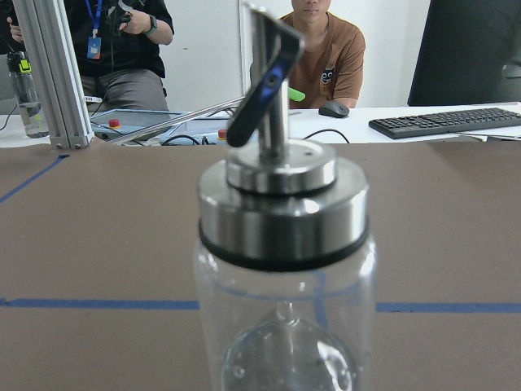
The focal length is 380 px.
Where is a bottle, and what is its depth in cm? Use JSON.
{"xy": [285, 260], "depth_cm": 10.7}
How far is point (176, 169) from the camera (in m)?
0.571
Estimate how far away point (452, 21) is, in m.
0.654
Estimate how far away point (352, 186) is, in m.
0.116
